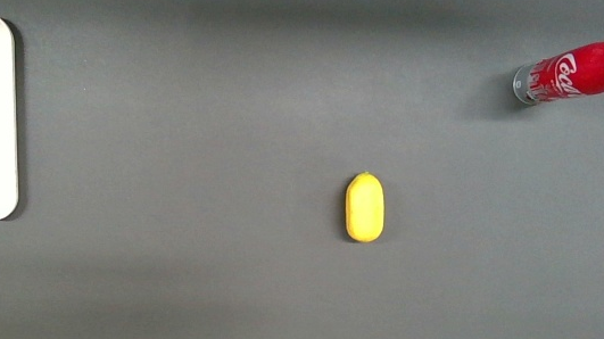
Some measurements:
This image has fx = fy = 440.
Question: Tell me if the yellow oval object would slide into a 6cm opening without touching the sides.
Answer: yes

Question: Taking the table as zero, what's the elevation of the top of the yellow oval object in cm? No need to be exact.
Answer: around 5cm

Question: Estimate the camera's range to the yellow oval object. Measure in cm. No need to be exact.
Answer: around 53cm

